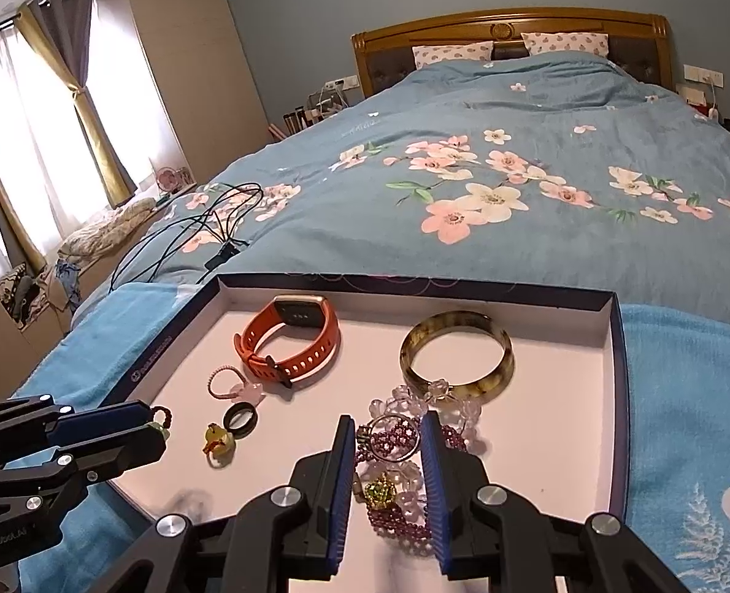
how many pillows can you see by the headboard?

There are two pillows by the headboard.

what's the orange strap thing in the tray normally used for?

worn on the wrist to track fitness or time

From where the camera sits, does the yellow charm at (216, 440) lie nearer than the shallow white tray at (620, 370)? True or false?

false

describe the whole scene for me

A shallow tray with jewelry and small accessories sits at the foot of a bed, with black gripper jaws in the foreground. The bed has a blue floral cover and a wooden headboard, and there's a bright curtained window on the left.

